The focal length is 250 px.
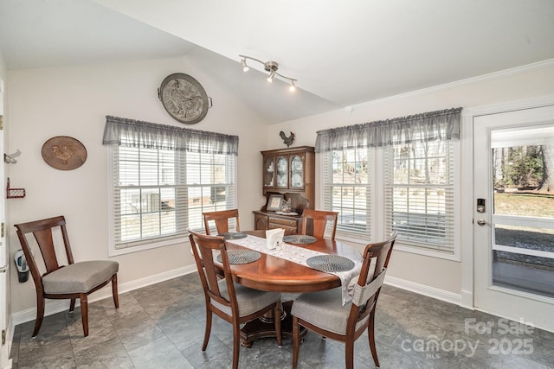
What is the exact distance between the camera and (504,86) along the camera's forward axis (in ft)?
8.38

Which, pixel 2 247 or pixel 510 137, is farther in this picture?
pixel 510 137

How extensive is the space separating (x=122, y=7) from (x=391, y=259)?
379 centimetres

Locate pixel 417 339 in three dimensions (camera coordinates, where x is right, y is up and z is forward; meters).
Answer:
(1.22, -1.35, 2.21)

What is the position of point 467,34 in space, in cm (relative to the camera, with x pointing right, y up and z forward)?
(149, 118, 199)

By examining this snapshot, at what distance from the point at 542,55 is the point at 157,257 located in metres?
4.71

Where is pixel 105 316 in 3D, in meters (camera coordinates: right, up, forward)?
(-1.75, -1.35, 2.59)

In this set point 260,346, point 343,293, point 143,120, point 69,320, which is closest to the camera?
point 343,293

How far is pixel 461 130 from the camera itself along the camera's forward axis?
110 inches

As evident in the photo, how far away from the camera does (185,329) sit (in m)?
2.37

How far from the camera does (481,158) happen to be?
268cm

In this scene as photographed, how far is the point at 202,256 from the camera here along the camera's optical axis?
1.83 metres

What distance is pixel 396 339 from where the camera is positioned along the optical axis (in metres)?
2.22

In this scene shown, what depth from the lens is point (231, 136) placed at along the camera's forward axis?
168 inches

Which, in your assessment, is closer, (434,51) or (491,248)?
(434,51)

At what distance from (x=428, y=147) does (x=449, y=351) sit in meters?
2.09

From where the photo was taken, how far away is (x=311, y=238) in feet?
8.84

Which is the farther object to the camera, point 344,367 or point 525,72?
point 525,72

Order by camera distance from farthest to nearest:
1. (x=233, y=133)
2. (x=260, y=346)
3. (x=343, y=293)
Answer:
(x=233, y=133), (x=260, y=346), (x=343, y=293)

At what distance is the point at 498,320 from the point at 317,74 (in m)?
3.08

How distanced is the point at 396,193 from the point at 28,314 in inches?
169

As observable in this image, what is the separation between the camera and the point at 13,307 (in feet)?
8.14

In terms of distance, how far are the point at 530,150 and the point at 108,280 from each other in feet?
14.3
